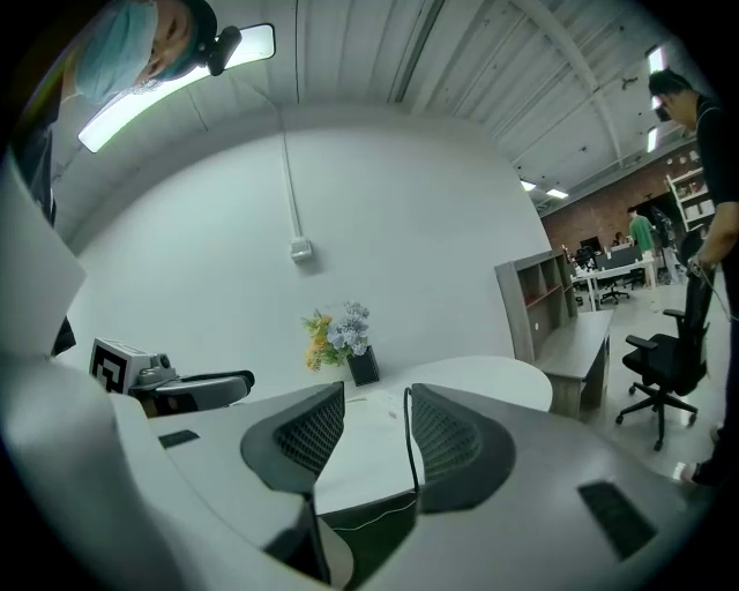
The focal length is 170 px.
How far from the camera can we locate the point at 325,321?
576mm

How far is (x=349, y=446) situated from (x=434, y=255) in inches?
33.67

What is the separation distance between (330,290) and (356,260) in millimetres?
175

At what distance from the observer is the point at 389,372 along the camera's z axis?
662 millimetres

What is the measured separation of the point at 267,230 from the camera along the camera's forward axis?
69.3 centimetres

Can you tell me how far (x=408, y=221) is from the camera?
33.70 inches

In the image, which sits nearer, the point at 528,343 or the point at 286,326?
the point at 286,326

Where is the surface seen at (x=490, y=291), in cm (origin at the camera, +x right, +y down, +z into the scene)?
(69.9, -2.4, 93.0)

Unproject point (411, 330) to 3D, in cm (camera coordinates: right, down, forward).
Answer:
(17.7, 16.3, 78.5)

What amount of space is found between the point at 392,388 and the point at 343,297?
407mm

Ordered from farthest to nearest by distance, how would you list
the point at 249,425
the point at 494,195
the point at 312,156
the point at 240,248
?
the point at 494,195 → the point at 312,156 → the point at 240,248 → the point at 249,425

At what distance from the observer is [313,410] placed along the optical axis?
73 mm

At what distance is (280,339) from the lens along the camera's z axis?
2.150 feet

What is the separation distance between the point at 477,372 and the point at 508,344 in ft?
2.40

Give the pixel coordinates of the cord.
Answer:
[409, 447]

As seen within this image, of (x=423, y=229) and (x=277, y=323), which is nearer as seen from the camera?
(x=277, y=323)

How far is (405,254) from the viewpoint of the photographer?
82.7cm

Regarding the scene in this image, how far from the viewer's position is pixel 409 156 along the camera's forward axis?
935mm
